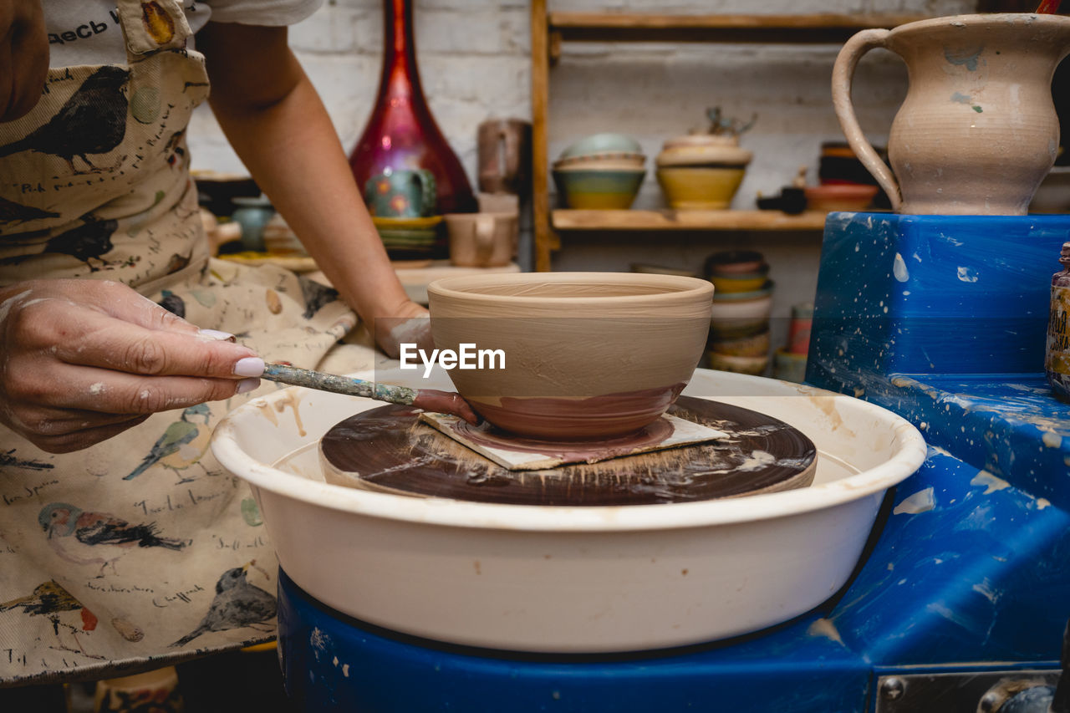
Q1. The surface at <488, 75> and the small ceramic cup at pixel <401, 193>: which of them is farther from the lens?
Options: the small ceramic cup at pixel <401, 193> | the surface at <488, 75>
A1. the surface at <488, 75>

Q2. Please report the distance between the lens and the surface at <102, 488>.
Options: 0.4 m | 0.7 m
A2. 0.7 m

Q3. Between the surface at <657, 252> and the green glazed bowl at pixel <599, 187>, what's closest to the camera?
Options: the surface at <657, 252> | the green glazed bowl at pixel <599, 187>
A3. the green glazed bowl at pixel <599, 187>

Q4. What's the distance between the green glazed bowl at pixel <599, 187> and the small ceramic cup at pixel <401, 193>?
Options: 0.1 m | 0.3 m
A4. 0.3 m

Q5. How far is the surface at <732, 342> from the surface at <488, 75>?
Options: 1.1 m | 0.6 m | 0.3 m
A5. 0.6 m

Q6. What's the distance from my viewpoint to the surface at <732, 342>?
Options: 1.3 m | 0.7 m
A6. 1.3 m

Q7. So how far is the surface at <102, 488> from the surface at <657, 252>?
Options: 1.8 m | 1.0 m
A7. 1.0 m

